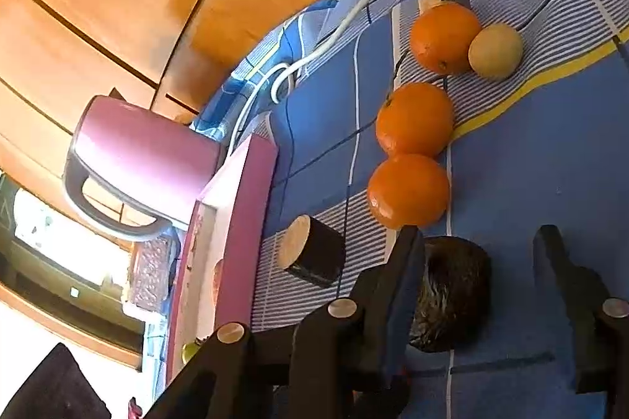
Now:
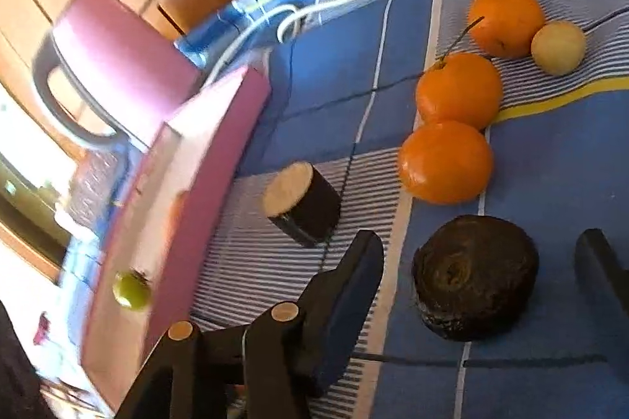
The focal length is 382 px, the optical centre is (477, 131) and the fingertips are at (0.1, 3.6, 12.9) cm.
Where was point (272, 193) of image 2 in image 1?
[285, 248]
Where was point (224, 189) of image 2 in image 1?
[255, 250]
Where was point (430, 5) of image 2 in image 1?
[391, 36]
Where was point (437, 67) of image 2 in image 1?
[387, 105]
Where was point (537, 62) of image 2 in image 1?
[479, 72]
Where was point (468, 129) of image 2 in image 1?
[418, 157]
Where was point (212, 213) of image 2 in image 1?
[249, 275]
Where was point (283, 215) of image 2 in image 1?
[294, 266]
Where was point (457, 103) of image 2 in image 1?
[409, 134]
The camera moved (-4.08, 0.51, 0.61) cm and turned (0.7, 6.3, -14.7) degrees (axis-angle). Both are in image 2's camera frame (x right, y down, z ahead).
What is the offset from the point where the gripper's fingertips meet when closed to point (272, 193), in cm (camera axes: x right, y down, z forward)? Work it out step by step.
Match in image 1: (285, 248)
Lens distortion: too large to triangulate
Depth by eye ≈ 16.9 cm
Right of the camera ≈ -10.2 cm
Down from the camera ≈ 3.1 cm
Offset = (right, down, depth) - fingertips = (-10.2, 3.1, 16.9) - (0.1, 3.6, 12.9) = (-10.3, -0.5, 4.0) cm
Would the fingertips close on that exact spot? no
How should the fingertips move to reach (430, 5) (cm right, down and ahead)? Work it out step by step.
Match in image 1: (391, 36)
Lens distortion: small
Corrected for the turn = (391, 36) rotated by (-0.7, -6.3, 14.7) degrees = (374, 14)
Parallax in x = 374 - 430 = -56 px
Pixels from centre = 374 - 477 = -103 px
Depth = (focal length × move right - pixels from centre × move ahead) / parallax = (382 × (-4.08) - (-103) × 0.61) / (-56) = (-1558.56 - (-62.83)) / (-56) = -1495.73 / (-56) = 26.7 cm
Right of the camera ≈ -3.4 cm
Down from the camera ≈ -9.3 cm
Offset = (right, down, depth) - fingertips = (-3.4, -9.3, 26.7) - (0.1, 3.6, 12.9) = (-3.5, -12.9, 13.8) cm
Would the fingertips close on that exact spot? no
